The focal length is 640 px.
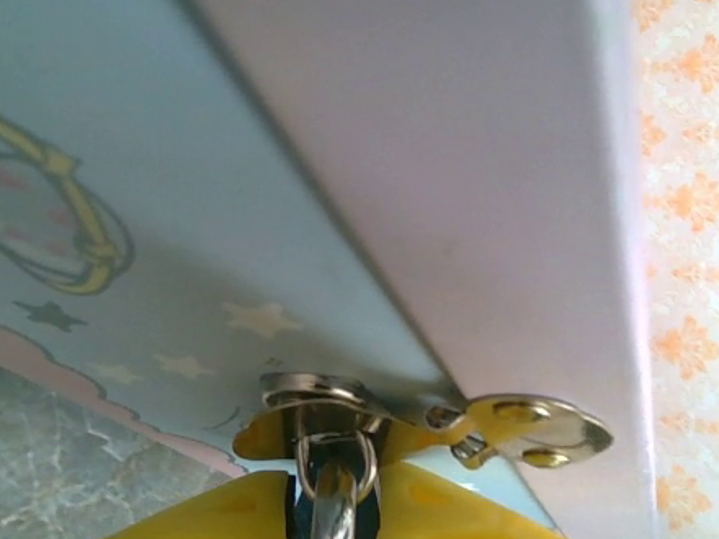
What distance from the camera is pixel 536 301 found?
6.3 centimetres

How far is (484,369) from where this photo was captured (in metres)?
0.074

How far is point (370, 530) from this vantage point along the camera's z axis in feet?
0.240

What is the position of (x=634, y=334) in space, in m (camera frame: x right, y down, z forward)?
(0.029, 0.007, 0.069)

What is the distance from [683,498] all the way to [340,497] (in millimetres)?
650

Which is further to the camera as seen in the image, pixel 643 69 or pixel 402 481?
pixel 643 69

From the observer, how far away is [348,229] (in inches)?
2.20

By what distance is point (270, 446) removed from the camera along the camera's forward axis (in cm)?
8.6

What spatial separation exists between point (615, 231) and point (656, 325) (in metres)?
0.651

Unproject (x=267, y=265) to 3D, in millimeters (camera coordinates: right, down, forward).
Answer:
(-9, 0, 61)

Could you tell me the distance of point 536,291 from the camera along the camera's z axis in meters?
0.062

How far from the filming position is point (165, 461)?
0.139m

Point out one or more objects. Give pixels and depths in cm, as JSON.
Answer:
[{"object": "thin shackle", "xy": [332, 481], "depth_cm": 7.1}]

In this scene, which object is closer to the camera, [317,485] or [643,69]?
[317,485]

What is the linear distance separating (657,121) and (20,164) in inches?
28.41

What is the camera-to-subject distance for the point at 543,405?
0.078 metres

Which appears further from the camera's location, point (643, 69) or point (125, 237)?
point (643, 69)

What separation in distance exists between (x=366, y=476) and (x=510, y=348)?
0.072ft
